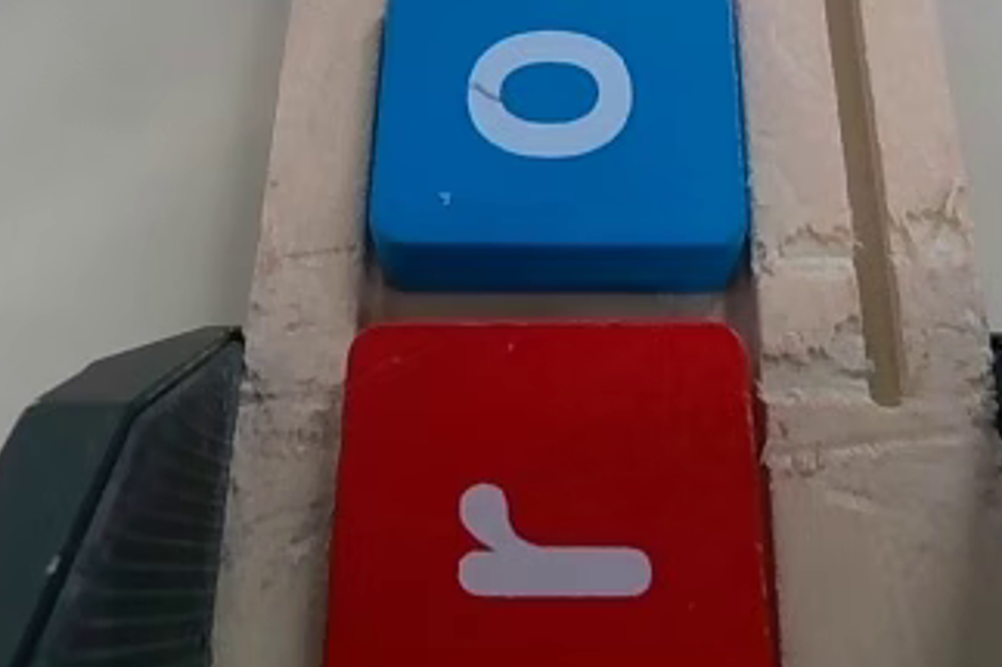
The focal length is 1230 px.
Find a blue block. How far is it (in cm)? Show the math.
Pixel: (559, 103)
Edge pixels: (376, 120), (739, 120)
Apparent span = 739 - 376 = 363 px
Real span ≈ 3.1 cm
Depth = focal length * real span / apparent span = 1230 * 3.1 / 363 = 10.5 cm
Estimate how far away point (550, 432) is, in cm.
9.2
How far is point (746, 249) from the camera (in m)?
0.106
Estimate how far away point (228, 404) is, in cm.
9.7
